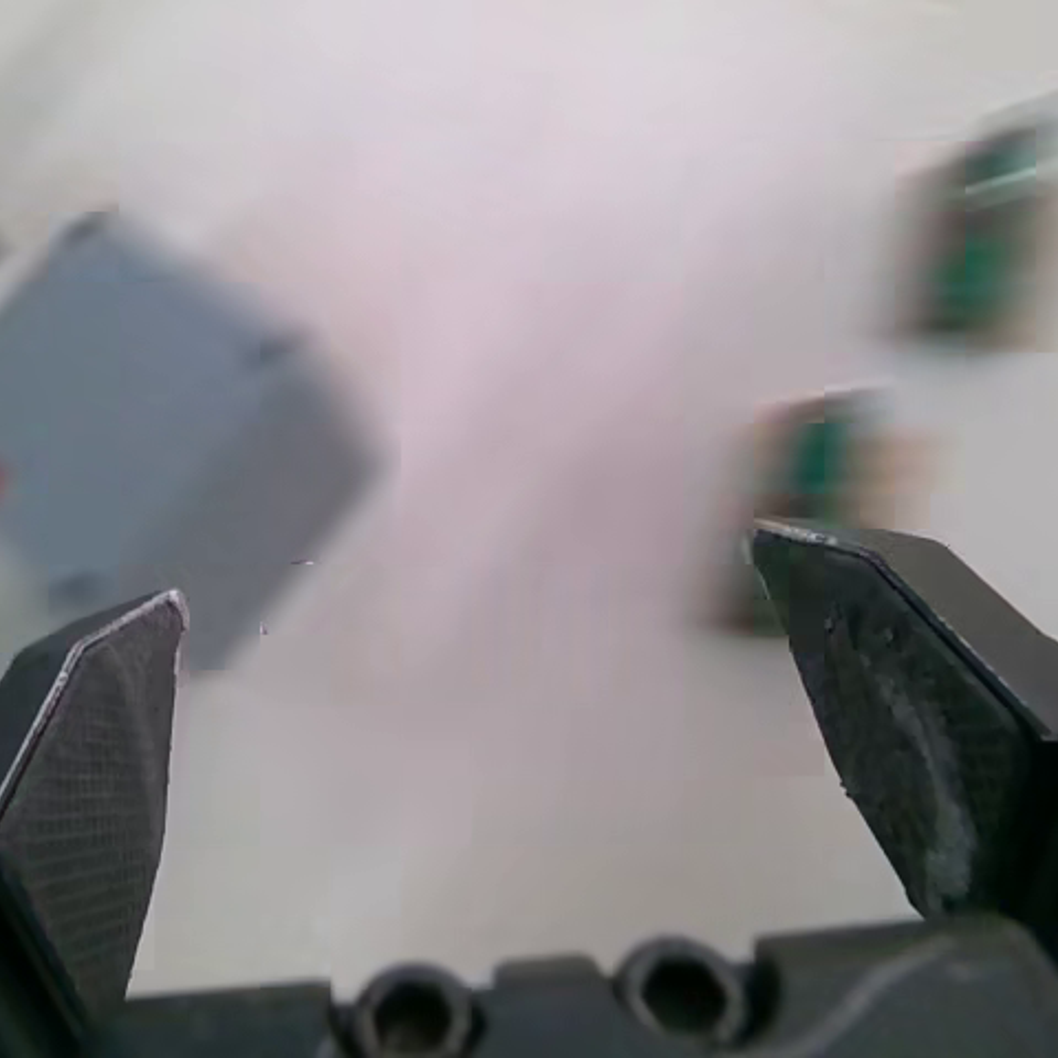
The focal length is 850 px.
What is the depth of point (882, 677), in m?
0.077
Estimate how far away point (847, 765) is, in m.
0.086
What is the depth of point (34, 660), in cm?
7.7
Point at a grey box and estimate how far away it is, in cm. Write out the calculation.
Position in the image: (212, 461)
Opposite edges: (33, 577), (264, 316)
Apparent span = √((264 − 33)² + (577 − 316)²) = 349 px
True span ≈ 6.7 cm
Depth = focal length × true span ÷ apparent span = 850 × 6.7 ÷ 349 = 16.3 cm
